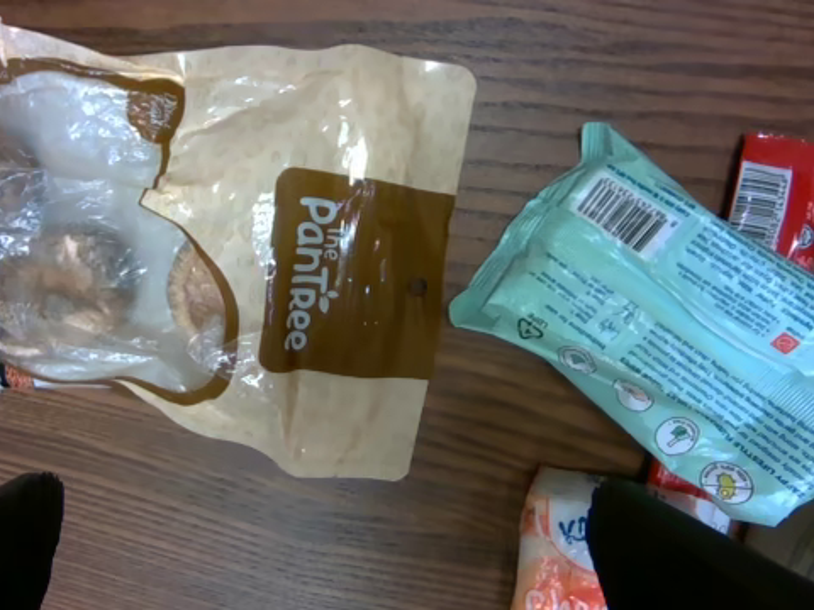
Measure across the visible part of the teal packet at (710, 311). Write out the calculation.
True size ≈ 6.7 cm
Opposite edges: (627, 431), (758, 244)
Apparent size = √((758 − 627)² + (431 − 244)²) = 228 px
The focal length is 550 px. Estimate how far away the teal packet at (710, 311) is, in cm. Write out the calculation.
Depth = focal length × true size / apparent size = 550 × 6.7 / 228 = 16.2 cm
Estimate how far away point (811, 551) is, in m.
0.17
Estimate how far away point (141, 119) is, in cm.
19.5
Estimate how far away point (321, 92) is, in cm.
18.4
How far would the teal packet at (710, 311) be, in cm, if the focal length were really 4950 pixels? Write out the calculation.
Depth = focal length × true size / apparent size = 4950 × 6.7 / 228 = 145.5 cm
